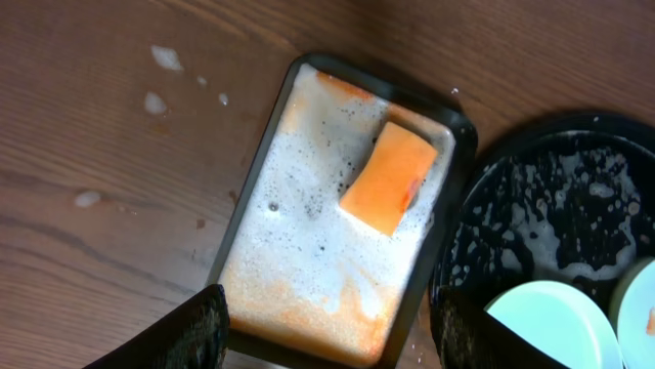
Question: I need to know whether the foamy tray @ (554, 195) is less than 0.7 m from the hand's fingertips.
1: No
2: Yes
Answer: 2

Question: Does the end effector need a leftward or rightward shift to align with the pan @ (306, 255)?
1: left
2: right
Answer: 1

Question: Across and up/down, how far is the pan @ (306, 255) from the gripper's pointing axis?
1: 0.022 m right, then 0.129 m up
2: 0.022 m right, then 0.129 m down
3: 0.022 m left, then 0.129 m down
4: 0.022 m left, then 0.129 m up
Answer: 3

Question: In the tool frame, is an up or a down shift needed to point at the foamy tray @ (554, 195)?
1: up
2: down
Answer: 2

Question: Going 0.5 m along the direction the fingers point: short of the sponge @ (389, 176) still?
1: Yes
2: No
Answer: 2

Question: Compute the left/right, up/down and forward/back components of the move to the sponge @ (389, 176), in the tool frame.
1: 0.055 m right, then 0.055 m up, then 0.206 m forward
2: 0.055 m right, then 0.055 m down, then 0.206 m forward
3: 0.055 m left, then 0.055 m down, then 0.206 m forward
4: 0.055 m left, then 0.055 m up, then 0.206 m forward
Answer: 2

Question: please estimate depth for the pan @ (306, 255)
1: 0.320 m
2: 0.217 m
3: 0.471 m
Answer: 1

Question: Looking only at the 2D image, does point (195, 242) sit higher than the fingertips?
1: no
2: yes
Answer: 2

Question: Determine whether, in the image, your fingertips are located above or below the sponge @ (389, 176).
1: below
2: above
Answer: 1

